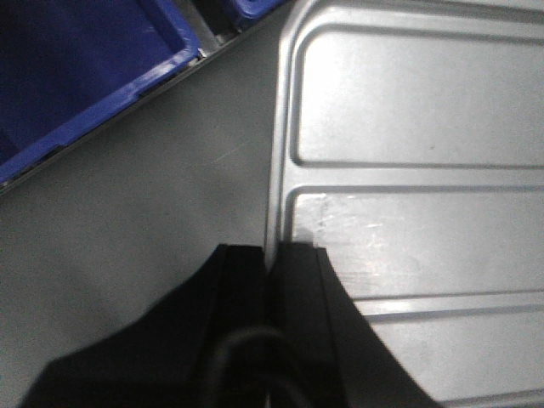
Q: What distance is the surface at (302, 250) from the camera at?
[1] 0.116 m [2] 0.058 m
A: 1
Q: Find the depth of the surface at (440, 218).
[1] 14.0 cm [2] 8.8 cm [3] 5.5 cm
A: 1
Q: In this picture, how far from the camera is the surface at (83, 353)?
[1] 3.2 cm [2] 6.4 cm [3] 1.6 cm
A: 2
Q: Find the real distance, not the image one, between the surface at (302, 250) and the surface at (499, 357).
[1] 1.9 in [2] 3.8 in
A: 2
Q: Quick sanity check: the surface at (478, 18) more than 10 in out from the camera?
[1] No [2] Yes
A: 1
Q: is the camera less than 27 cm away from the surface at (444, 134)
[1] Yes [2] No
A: 1
